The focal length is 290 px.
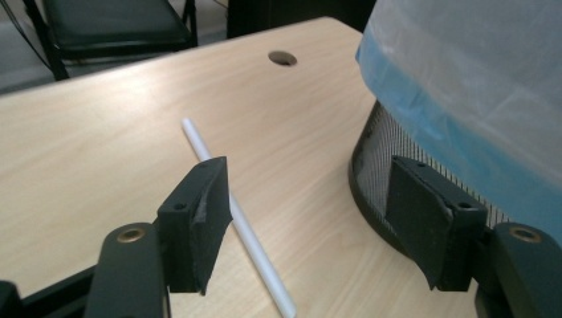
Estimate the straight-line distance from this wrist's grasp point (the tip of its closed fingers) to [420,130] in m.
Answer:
0.087

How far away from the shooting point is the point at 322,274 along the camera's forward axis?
24.2 cm

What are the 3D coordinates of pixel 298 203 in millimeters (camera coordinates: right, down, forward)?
(19, 45, 286)

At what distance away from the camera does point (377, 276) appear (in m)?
0.250

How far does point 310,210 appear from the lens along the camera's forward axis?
285 millimetres

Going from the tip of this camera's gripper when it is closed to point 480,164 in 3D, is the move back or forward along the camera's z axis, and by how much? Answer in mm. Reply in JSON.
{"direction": "forward", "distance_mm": 26}

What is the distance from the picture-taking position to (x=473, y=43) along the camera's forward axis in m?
0.132

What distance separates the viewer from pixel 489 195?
13.9 cm

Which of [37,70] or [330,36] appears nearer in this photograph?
[330,36]

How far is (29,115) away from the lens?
292 mm

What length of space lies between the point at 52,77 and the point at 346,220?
4.862 ft

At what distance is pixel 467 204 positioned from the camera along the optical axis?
0.232 feet

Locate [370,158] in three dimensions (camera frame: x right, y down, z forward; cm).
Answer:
(8.8, 0.0, 27.9)

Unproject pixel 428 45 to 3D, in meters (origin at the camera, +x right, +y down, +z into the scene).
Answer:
(0.079, -0.060, 0.152)

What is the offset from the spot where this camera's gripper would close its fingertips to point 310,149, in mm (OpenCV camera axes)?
(27, -18, 231)

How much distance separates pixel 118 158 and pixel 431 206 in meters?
0.284

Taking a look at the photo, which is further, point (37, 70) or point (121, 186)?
point (37, 70)

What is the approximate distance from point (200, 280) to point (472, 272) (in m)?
0.068

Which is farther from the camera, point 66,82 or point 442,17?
point 66,82

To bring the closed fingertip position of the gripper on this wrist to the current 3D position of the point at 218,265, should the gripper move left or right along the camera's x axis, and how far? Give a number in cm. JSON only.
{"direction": "left", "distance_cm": 6.0}

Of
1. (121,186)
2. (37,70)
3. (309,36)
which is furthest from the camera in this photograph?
(37,70)

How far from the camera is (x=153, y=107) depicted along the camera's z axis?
336 mm

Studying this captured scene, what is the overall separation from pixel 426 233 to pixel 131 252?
0.074 meters

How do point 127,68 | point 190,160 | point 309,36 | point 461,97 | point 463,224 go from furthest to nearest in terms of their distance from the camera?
point 309,36 → point 127,68 → point 190,160 → point 461,97 → point 463,224

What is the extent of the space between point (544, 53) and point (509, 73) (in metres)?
0.012

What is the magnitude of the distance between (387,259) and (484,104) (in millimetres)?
178

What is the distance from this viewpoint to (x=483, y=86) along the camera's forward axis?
0.131 m
